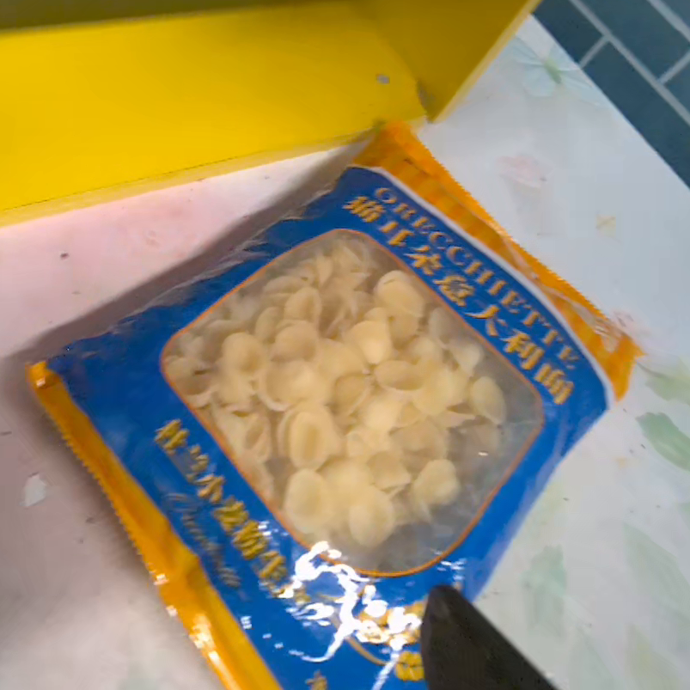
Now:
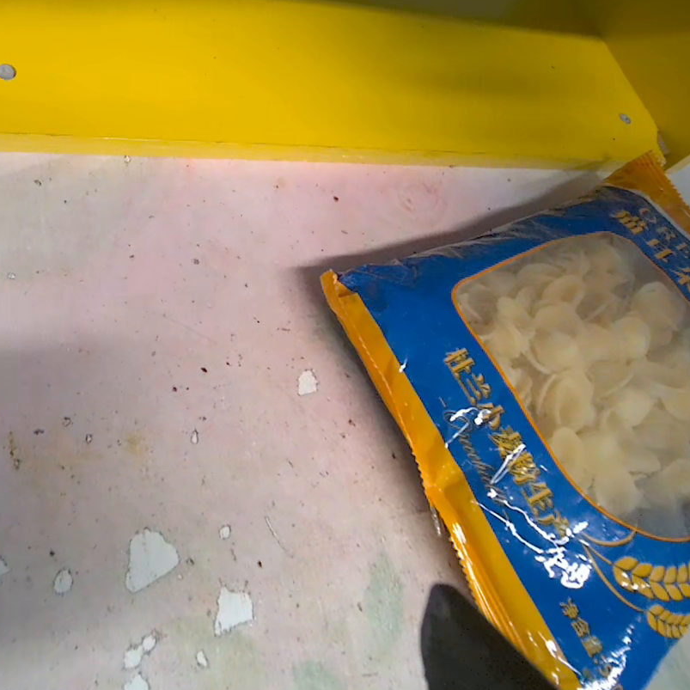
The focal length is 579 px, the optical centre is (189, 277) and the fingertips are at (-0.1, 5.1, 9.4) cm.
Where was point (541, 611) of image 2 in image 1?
out of view
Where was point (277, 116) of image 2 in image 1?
out of view
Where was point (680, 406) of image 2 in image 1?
[428, 400]
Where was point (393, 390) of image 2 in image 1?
[111, 484]
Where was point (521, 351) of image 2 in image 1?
[250, 395]
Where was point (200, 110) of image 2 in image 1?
out of view
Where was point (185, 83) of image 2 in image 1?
out of view
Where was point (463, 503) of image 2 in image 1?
[202, 590]
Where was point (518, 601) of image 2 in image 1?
[267, 689]
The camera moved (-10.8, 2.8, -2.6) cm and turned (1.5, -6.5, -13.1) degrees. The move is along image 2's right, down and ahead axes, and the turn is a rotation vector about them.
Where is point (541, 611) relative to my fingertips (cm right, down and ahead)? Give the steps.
Same point in image 1: out of view, so can't triangulate
Depth ~ 21.6 cm
Right of the camera ~ 13.2 cm
Down from the camera ~ 11.6 cm
Offset = (right, down, depth) - fingertips = (13.2, 11.6, 21.6) - (-0.1, 5.1, 9.4) = (13.3, 6.5, 12.2) cm
Between the fingers? no
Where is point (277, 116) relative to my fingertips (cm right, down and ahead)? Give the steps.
Same point in image 1: out of view, so can't triangulate
Depth ~ 31.9 cm
Right of the camera ~ 4.9 cm
Down from the camera ~ -8.3 cm
Offset = (right, down, depth) - fingertips = (4.9, -8.3, 31.9) - (-0.1, 5.1, 9.4) = (5.0, -13.4, 22.5) cm
Between the fingers? no
